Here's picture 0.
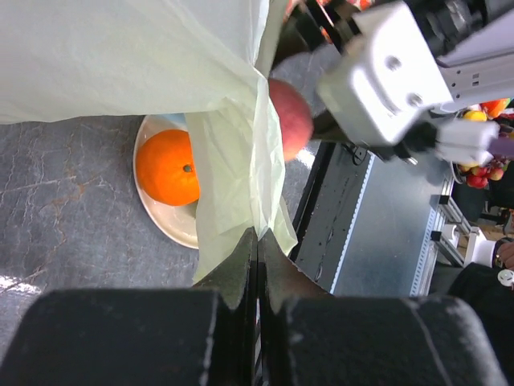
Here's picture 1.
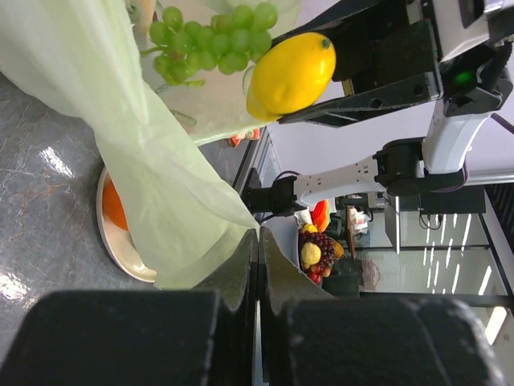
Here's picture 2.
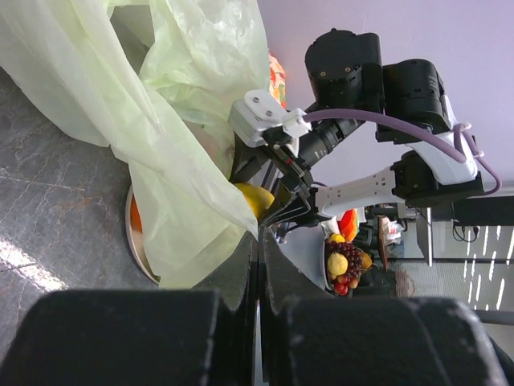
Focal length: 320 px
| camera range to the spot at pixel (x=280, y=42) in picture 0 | 21.9cm |
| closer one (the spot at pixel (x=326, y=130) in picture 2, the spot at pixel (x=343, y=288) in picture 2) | the spot at pixel (x=326, y=130) in picture 2 |
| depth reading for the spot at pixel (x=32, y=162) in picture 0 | 27.8cm |
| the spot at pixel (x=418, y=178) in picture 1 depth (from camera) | 54.1cm |
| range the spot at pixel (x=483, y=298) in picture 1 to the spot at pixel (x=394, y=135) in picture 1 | 390.1cm |
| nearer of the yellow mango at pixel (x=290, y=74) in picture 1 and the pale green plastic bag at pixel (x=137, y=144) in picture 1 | the pale green plastic bag |
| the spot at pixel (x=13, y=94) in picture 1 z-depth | 28.8cm |
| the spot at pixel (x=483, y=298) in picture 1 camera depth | 375.4cm |
